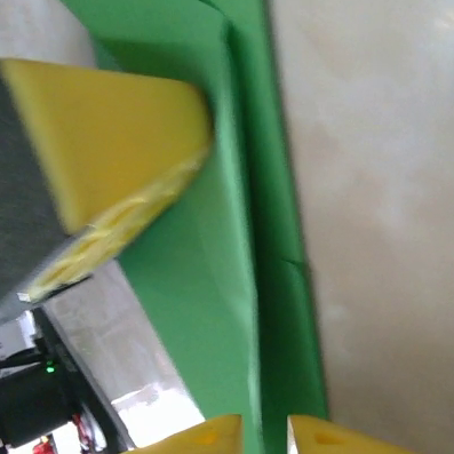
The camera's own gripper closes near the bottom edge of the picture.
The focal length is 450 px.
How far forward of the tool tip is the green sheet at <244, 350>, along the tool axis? 38 mm.
